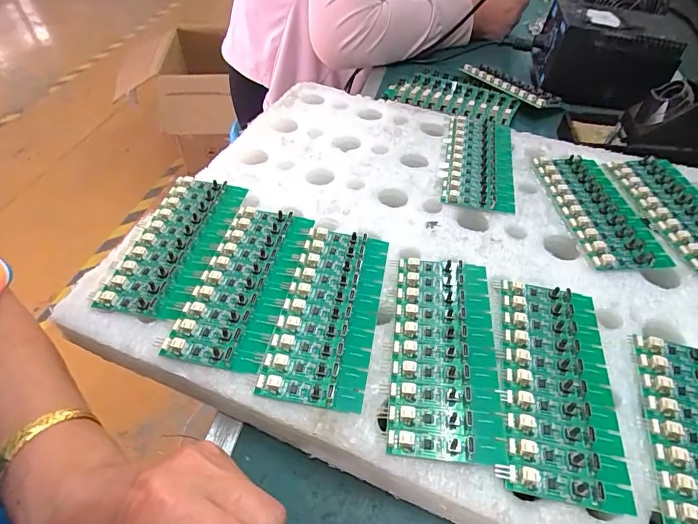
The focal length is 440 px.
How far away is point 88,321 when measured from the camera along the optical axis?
287 millimetres

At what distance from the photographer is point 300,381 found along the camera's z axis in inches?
10.07

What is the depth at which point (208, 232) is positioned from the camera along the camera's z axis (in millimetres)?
338

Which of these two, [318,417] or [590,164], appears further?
[590,164]

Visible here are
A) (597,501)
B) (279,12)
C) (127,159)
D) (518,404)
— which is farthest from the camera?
(127,159)

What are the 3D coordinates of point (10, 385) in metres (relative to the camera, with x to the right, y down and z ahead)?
(-0.201, 0.073, 0.258)

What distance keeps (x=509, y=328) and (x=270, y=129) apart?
12.05 inches

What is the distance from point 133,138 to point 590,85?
73.46 inches

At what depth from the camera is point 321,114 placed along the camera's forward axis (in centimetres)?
47.1

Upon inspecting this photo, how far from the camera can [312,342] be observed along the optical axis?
10.77 inches

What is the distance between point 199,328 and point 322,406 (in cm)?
9.5

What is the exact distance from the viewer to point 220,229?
0.339 metres

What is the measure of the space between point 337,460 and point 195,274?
0.159 m

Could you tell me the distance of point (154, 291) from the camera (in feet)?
0.975

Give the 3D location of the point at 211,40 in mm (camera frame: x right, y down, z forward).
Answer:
(-499, -801, 1579)

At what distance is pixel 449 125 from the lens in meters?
0.453

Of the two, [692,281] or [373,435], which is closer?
[373,435]

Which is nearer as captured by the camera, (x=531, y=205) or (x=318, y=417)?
(x=318, y=417)

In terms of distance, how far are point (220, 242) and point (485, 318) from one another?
0.198 m

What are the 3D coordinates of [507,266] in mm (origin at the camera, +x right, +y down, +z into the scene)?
(119, 4, 327)

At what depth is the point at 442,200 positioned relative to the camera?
0.373 metres

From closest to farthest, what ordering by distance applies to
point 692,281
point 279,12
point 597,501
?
point 597,501, point 692,281, point 279,12

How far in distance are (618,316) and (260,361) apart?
0.240m
